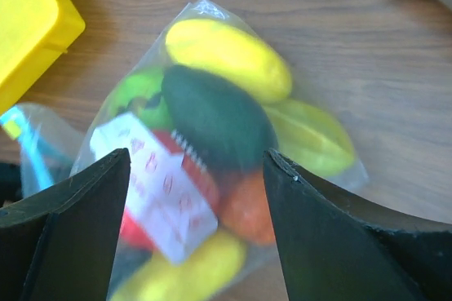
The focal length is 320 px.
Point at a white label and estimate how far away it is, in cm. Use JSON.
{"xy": [164, 201], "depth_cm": 20.2}
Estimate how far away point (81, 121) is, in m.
0.383
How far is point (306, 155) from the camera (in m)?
0.254
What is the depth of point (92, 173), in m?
0.109
